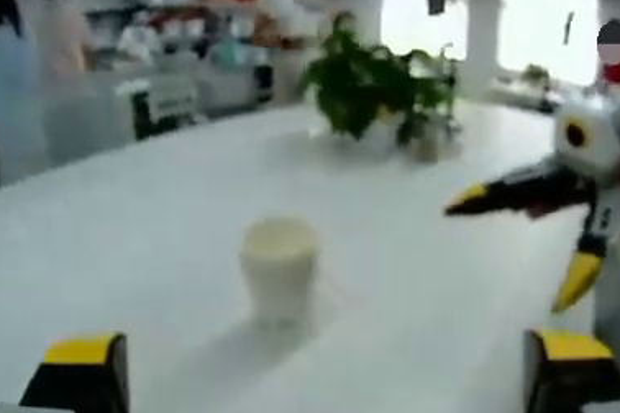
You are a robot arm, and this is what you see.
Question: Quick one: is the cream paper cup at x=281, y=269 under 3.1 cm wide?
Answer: no

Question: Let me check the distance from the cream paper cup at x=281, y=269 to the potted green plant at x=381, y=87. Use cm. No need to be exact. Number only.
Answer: 58

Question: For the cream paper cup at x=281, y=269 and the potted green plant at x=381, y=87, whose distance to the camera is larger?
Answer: potted green plant

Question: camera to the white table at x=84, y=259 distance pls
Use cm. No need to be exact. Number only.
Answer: 44

